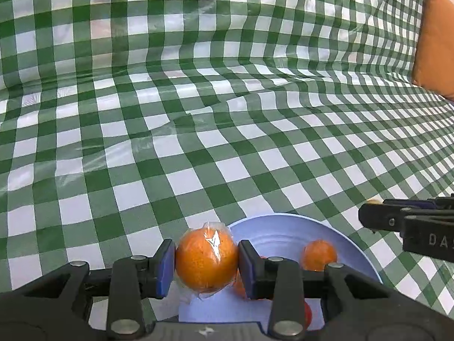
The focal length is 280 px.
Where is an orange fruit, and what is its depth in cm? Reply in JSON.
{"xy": [206, 257], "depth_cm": 13.1}
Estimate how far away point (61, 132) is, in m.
0.33
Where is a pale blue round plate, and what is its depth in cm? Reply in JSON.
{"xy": [276, 233], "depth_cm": 26.7}
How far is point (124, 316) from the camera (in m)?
0.06
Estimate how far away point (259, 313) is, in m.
0.21
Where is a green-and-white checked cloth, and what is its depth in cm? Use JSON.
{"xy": [117, 92], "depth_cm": 39.4}
